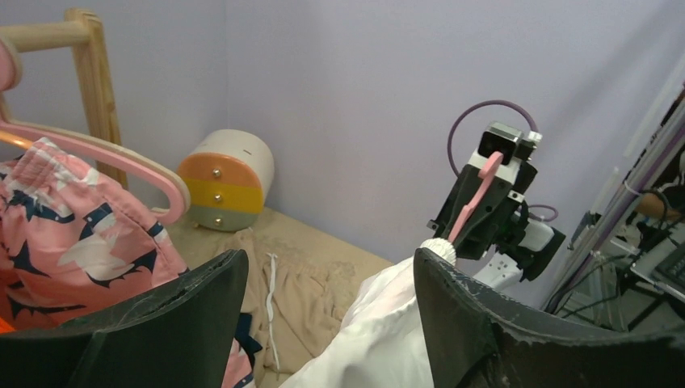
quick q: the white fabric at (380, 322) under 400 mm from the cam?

yes

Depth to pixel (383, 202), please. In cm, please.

about 100.9 cm

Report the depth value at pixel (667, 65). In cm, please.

about 66.7 cm

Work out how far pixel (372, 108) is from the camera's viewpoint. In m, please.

about 0.904 m

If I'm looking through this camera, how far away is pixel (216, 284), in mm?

about 112 mm

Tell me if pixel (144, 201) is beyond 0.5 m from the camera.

yes

